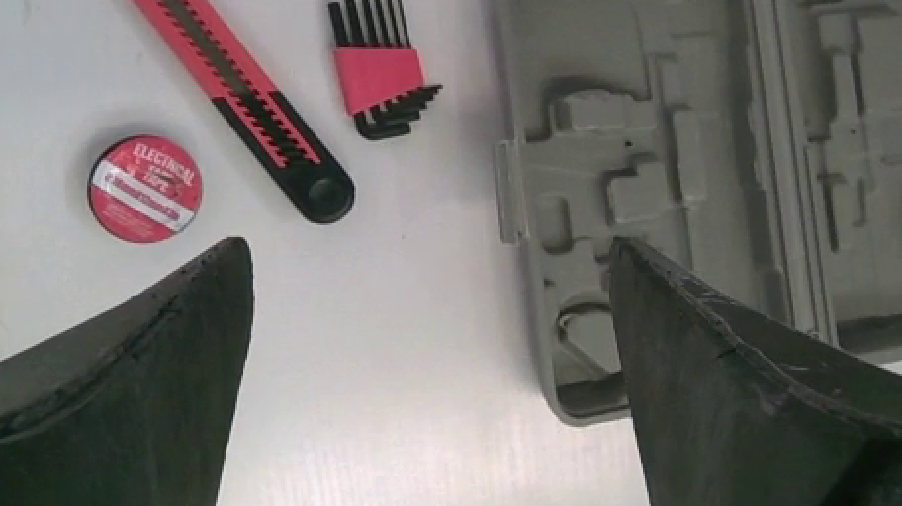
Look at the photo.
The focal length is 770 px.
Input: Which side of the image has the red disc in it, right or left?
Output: Left.
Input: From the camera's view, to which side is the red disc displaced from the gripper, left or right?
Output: Left.
